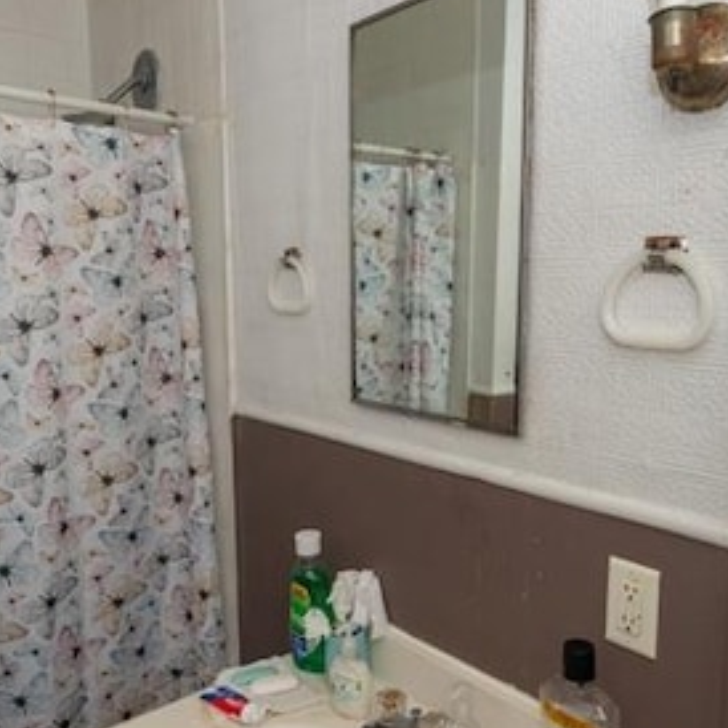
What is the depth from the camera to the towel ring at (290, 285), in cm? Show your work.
Opposite edges: (290, 246), (290, 316)
Real span across the line of sight ~ 13.3 cm
Span in the image = 316 - 246 = 70 px
Focal length ~ 740 px
Distance = focal length * real span / span in the image = 740 * 13.3 / 70 = 140.6 cm
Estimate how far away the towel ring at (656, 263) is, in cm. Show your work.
Opposite edges: (656, 234), (656, 352)
Real span across the line of sight ~ 13.1 cm
Span in the image = 352 - 234 = 118 px
Distance = focal length * real span / span in the image = 740 * 13.1 / 118 = 82.2 cm
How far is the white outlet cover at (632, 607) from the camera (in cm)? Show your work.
Opposite edges: (635, 561), (630, 651)
Real span across the line of sight ~ 10.8 cm
Span in the image = sqrt((635 - 630)**2 + (651 - 561)**2) = 90 px
Distance = focal length * real span / span in the image = 740 * 10.8 / 90 = 88.8 cm
